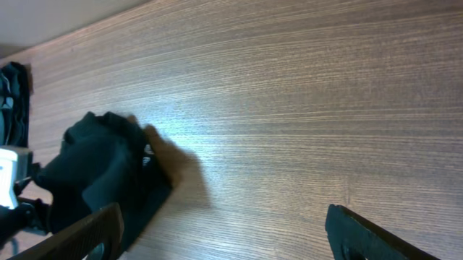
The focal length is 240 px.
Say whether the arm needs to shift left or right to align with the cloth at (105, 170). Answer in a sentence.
The cloth at (105, 170) lies to the gripper's left.
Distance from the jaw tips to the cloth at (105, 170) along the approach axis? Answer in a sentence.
The remaining forward travel before the fingers are even with the cloth at (105, 170) is 19.8 centimeters.
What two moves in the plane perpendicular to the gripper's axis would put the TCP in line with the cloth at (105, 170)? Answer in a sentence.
Aligning the claw with the cloth at (105, 170) in the gripper's frame takes 17.4 centimeters to the left and 11.6 centimeters down.
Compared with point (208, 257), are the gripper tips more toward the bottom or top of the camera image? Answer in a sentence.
The gripper tips are closer to the top edge than point (208, 257).
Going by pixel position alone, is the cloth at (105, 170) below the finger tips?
No.
